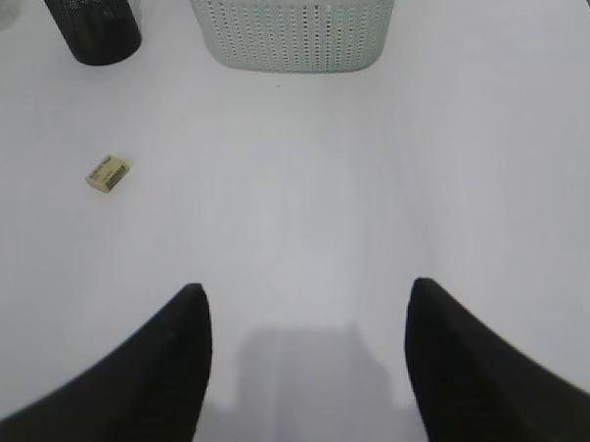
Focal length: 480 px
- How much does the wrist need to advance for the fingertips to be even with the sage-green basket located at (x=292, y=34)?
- 16.1 in
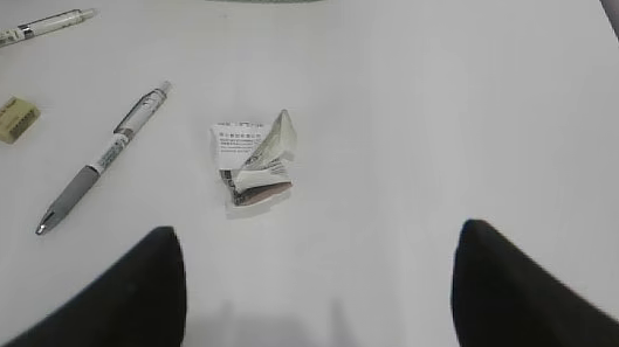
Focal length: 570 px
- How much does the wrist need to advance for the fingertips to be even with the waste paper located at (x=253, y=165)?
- 10.1 in
